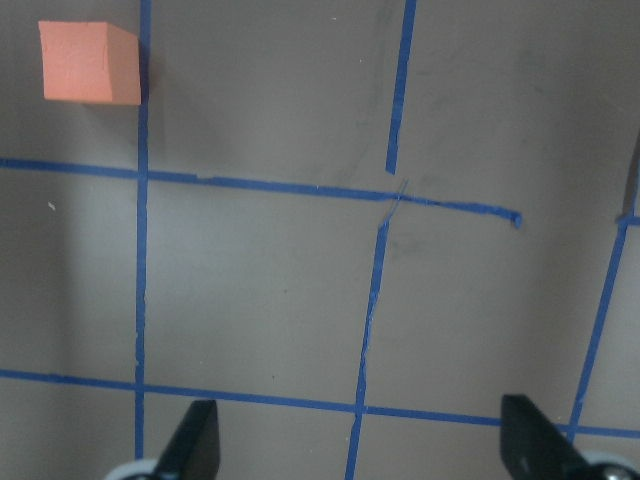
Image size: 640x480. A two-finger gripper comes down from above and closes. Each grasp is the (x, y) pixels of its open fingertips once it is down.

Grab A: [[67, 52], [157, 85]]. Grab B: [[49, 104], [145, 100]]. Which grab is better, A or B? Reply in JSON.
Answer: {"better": "B", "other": "finger_hits_object"}

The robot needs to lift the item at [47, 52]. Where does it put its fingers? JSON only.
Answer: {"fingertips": [[87, 113], [105, 18]]}

